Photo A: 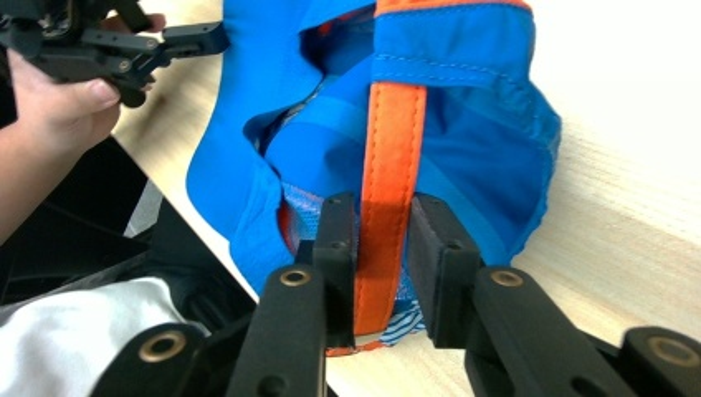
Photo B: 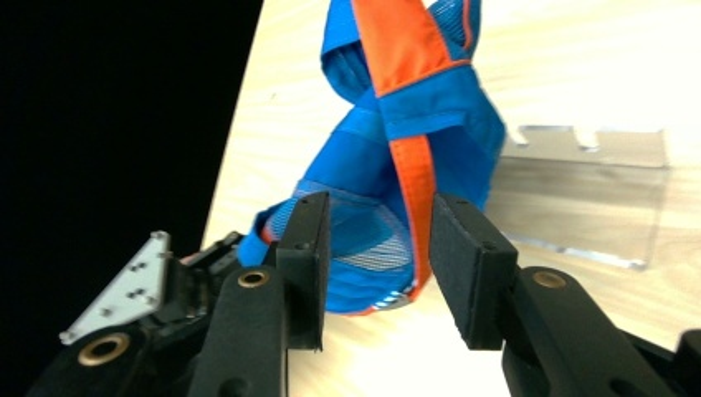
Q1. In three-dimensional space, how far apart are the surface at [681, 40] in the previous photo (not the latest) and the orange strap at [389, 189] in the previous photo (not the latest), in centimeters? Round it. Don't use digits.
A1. Twelve centimetres

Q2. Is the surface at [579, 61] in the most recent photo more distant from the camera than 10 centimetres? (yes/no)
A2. Yes

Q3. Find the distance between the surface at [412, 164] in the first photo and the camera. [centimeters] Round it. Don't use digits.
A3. Ten centimetres

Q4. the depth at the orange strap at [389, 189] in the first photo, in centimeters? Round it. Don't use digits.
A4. Ten centimetres

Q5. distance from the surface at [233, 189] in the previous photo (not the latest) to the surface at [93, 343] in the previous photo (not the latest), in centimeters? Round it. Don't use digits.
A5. Eighteen centimetres

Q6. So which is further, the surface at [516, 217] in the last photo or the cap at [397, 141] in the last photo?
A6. The surface at [516, 217] in the last photo

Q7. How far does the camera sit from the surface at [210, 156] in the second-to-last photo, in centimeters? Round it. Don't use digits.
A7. Twenty-seven centimetres

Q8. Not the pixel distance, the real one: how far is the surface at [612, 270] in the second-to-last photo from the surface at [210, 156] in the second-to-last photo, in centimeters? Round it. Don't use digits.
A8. Twenty-five centimetres

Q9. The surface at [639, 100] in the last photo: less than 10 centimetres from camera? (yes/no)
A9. No

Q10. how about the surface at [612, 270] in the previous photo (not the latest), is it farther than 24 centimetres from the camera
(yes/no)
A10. No

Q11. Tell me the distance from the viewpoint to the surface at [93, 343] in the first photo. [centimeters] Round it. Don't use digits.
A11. Twenty-nine centimetres

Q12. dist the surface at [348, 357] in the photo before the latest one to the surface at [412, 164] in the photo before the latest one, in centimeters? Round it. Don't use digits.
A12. Thirteen centimetres

